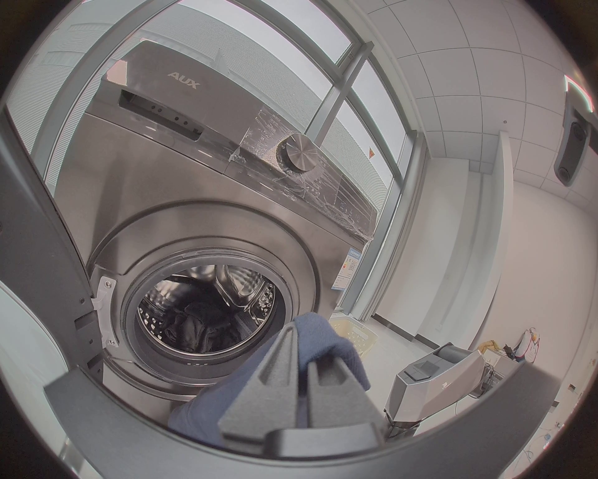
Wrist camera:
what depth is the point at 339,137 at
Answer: 117.9 cm.
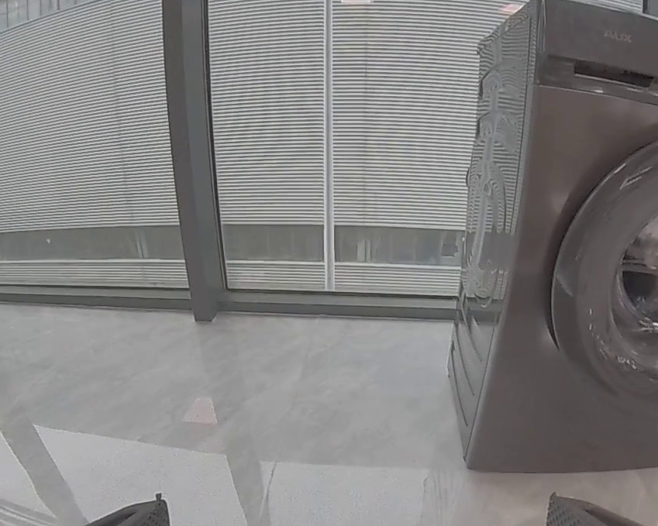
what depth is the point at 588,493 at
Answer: 63.6 cm.
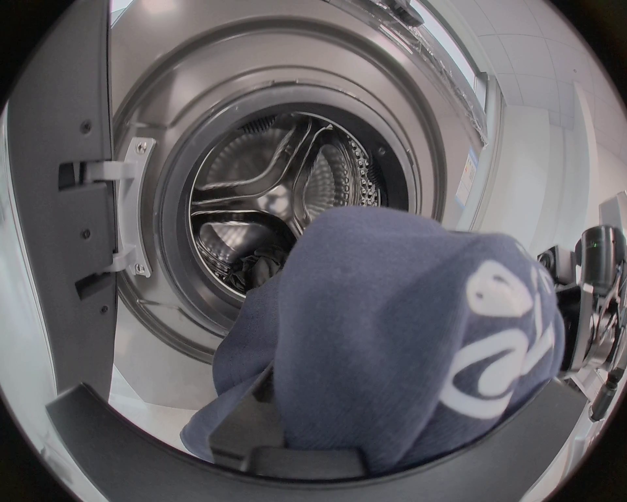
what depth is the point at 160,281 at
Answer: 13.9 cm.
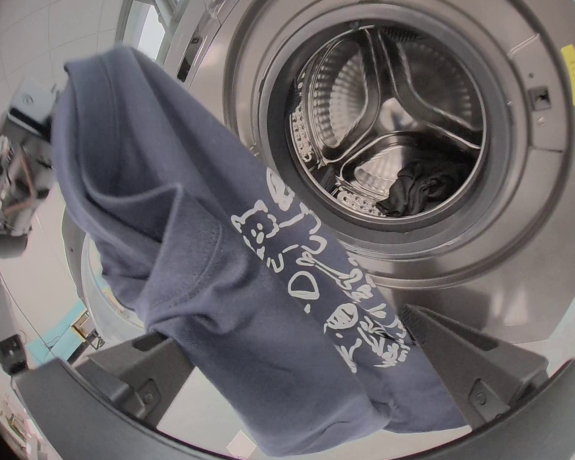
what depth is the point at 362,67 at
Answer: 32.6 cm.
